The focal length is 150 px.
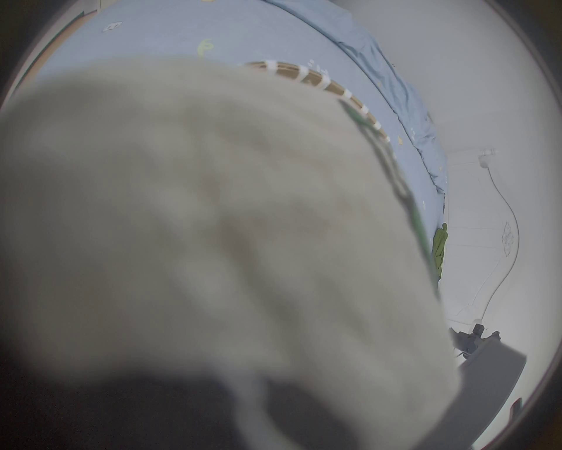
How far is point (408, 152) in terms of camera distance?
0.389m

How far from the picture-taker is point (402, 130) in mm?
381

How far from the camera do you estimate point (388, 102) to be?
0.335 m

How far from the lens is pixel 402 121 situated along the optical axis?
37.3 cm

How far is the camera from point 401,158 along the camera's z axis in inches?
13.66

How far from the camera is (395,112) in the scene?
0.357 m

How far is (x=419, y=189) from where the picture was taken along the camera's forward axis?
1.441ft
